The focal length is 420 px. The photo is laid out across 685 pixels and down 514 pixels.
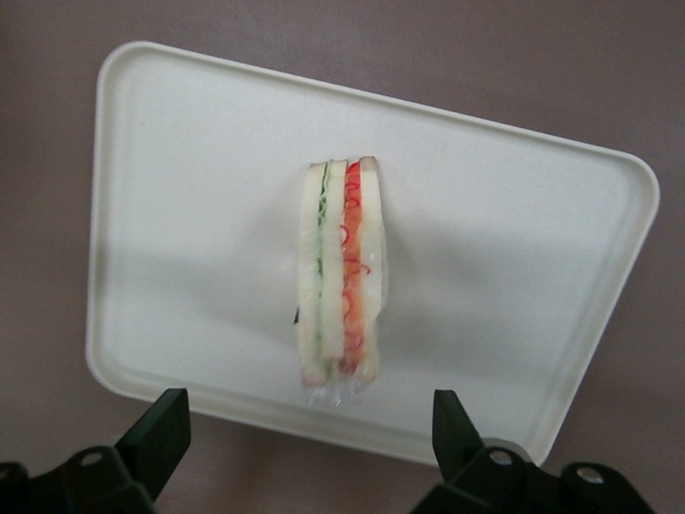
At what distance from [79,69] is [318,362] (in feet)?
0.827

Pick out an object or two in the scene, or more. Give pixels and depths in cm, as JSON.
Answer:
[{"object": "cream tray", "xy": [193, 193], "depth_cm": 29.4}, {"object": "sandwich", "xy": [344, 272], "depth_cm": 24.0}]

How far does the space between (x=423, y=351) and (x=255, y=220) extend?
15.9 centimetres

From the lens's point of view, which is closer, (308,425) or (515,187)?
(515,187)

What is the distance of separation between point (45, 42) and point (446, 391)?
12.98 inches

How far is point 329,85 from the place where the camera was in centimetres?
26.6

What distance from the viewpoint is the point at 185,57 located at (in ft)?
0.885

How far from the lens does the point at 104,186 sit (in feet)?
0.975

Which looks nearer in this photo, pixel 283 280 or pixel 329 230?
pixel 329 230

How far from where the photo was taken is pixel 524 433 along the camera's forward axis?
1.078 ft

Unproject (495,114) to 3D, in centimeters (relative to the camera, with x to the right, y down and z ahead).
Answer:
(9.6, -9.6, 26.6)

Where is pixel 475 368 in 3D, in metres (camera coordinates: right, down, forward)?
(0.099, 0.081, 0.316)

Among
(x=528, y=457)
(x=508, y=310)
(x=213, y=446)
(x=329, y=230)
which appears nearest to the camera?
(x=329, y=230)

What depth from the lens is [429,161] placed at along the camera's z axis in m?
0.277

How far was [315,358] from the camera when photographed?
24.9cm

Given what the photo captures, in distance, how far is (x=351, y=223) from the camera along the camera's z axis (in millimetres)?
246

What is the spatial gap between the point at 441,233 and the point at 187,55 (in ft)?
0.676

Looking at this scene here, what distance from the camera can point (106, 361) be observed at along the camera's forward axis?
33.5 centimetres
